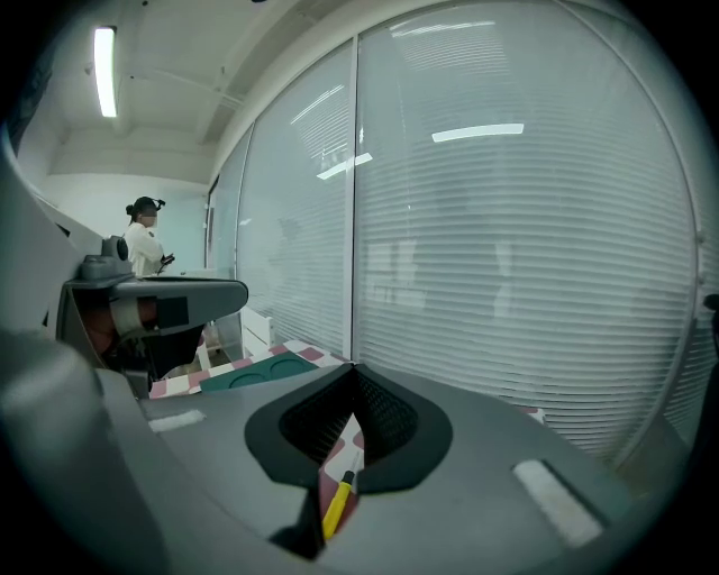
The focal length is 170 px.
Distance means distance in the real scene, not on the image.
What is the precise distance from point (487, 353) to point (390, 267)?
12.16 inches

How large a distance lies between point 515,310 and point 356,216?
46.2 centimetres

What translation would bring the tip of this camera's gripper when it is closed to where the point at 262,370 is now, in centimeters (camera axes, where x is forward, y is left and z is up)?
(20.9, 20.6, -13.0)

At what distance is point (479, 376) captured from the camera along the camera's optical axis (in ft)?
1.063

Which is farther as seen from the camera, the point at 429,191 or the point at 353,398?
the point at 429,191

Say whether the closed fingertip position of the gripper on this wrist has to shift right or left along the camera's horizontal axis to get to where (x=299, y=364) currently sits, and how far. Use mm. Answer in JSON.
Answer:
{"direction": "left", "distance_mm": 134}

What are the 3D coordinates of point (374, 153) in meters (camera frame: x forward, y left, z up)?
(0.423, -0.041, 0.386)

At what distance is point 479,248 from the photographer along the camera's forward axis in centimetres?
31.1

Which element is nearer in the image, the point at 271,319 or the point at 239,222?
the point at 271,319

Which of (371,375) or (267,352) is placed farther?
(267,352)

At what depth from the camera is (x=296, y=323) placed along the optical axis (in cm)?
68.1

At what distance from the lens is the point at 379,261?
0.452 m

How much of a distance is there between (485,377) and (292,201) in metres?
0.871

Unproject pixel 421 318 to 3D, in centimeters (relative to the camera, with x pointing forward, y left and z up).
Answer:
(39.8, -14.9, -8.1)

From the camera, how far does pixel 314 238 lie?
0.581m

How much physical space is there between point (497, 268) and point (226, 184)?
2117mm

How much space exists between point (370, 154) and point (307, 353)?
2.157 ft

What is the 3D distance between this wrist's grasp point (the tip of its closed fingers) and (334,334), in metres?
0.476

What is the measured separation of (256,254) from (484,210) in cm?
100.6

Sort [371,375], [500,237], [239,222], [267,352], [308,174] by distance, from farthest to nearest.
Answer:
[239,222] > [308,174] > [267,352] > [500,237] > [371,375]

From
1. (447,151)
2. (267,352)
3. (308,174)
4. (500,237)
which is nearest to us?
(500,237)

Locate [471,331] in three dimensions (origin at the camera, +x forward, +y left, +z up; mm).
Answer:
(333, -246, -104)

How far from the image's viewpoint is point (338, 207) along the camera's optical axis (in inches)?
20.03

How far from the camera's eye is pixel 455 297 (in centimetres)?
34.9

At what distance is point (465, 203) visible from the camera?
1.033 feet

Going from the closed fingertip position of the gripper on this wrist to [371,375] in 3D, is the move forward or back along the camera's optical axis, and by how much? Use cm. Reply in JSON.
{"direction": "back", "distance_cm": 1.9}

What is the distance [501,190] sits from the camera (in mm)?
266
